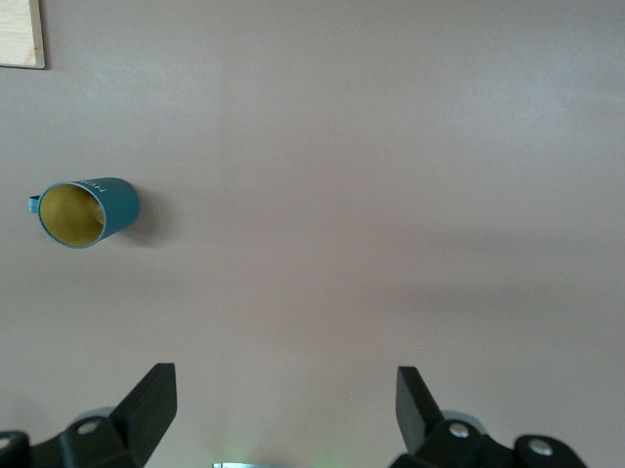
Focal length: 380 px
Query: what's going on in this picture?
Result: a blue mug with a yellow inside lies on its side on a plain grey surface, with two black gripper fingers at the bottom and a bit of pale wood in the top left corner.
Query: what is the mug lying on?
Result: a plain grey surface
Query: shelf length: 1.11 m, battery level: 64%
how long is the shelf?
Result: 1.11 m
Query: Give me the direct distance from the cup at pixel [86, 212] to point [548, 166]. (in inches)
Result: approx. 25.5 inches
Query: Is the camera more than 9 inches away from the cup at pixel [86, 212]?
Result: yes
